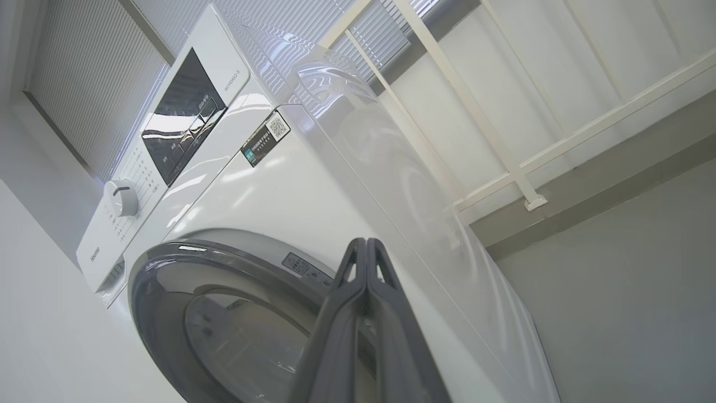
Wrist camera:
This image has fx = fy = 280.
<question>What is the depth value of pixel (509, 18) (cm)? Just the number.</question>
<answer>82.0</answer>
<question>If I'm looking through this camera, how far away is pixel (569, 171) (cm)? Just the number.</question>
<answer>98.5</answer>
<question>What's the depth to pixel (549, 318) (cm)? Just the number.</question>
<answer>66.6</answer>
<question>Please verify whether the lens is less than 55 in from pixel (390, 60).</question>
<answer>Yes</answer>
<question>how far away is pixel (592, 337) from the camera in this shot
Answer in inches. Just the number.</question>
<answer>22.0</answer>
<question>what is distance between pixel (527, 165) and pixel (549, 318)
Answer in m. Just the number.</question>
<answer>0.485</answer>
